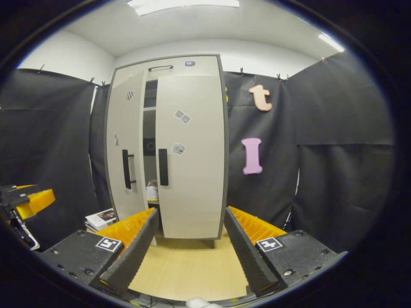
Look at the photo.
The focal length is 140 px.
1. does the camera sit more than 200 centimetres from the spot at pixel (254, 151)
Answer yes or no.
No
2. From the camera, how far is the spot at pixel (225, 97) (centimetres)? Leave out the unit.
48.7
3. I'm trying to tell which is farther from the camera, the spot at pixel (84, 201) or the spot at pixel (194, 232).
spot at pixel (84, 201)
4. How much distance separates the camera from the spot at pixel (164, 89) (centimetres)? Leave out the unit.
46.2
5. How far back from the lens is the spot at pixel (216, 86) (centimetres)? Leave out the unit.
48.0
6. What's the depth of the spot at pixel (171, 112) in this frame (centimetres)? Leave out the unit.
46.9
